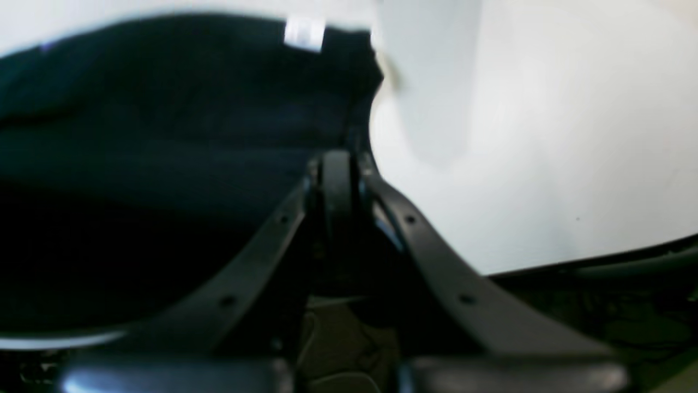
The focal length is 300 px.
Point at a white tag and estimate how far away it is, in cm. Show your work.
Location: (305, 33)
Opposite edges: (284, 29), (323, 36)
Size in the image = √((323 - 284)² + (36 - 29)²) = 40 px
Physical size ≈ 3.5 cm
Distance from the camera = focal length · physical size / size in the image = 300 · 3.5 / 40 = 26.2 cm
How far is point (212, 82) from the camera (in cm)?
24.2
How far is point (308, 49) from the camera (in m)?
0.26
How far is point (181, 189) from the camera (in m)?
0.21
